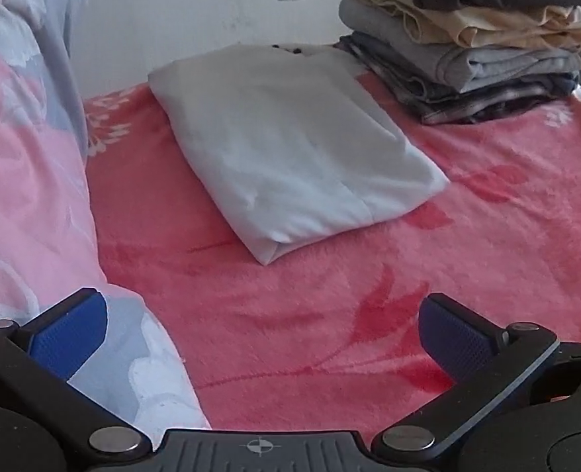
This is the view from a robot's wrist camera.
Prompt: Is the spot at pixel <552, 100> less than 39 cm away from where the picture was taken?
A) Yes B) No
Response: B

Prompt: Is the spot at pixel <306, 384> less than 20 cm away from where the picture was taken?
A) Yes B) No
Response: B

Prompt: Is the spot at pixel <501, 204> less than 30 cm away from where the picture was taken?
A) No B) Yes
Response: A

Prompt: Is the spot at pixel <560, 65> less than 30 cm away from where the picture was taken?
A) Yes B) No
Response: B

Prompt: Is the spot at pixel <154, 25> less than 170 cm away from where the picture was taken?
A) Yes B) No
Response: A

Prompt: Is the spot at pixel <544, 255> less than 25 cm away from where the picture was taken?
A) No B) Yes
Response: A

